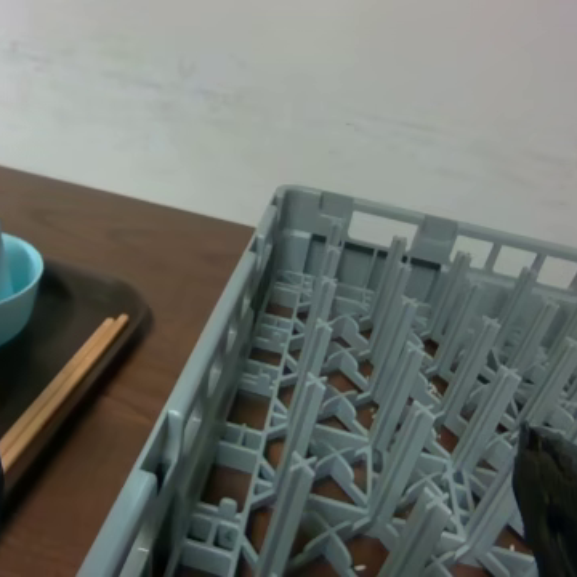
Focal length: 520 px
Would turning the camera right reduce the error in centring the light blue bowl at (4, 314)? no
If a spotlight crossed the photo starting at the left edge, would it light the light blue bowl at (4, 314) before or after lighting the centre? before
